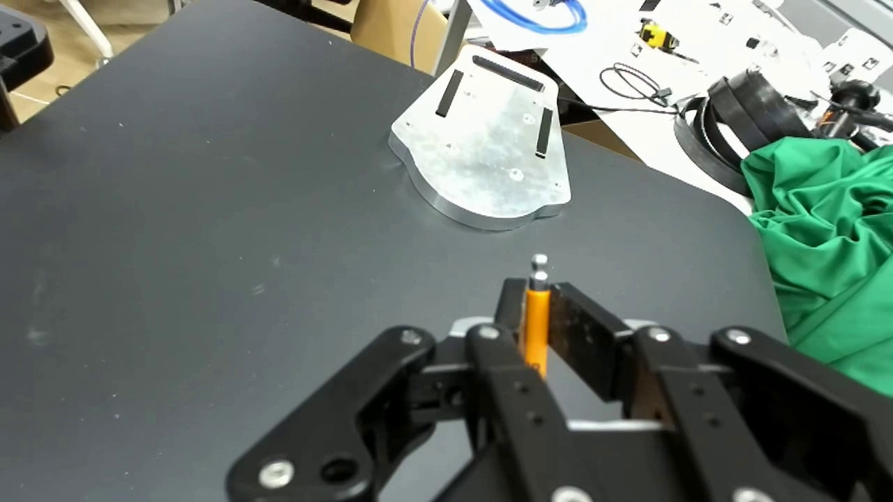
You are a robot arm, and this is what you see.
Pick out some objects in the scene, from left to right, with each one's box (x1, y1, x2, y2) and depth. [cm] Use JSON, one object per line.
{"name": "silver metal plate", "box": [389, 45, 571, 230], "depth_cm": 50.9}
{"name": "black cable", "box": [557, 62, 679, 115], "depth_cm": 79.2}
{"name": "green cloth", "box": [742, 138, 893, 397], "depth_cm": 59.2}

